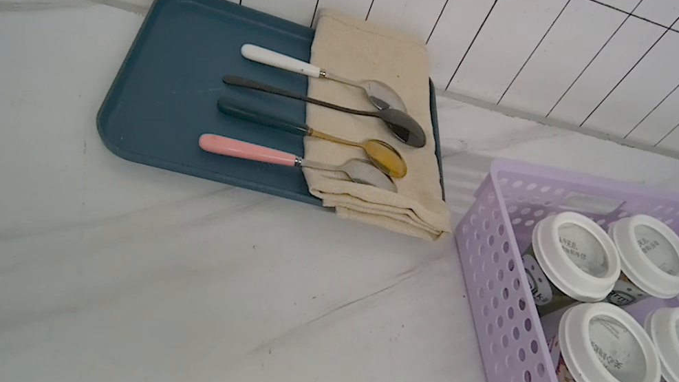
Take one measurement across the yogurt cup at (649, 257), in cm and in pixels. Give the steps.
True span ≈ 7.0 cm
Edge pixels: (648, 296), (652, 216)
Span in pixels = √((652 − 648)² + (296 − 216)²) = 80 px
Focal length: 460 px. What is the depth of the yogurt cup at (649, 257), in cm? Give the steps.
Distance = focal length × true span ÷ span in pixels = 460 × 7.0 ÷ 80 = 40.2 cm
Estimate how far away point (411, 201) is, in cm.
39.4
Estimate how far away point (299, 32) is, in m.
0.514
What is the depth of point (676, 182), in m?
0.625
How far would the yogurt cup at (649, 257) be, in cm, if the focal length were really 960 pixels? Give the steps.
Distance = focal length × true span ÷ span in pixels = 960 × 7.0 ÷ 80 = 84.0 cm
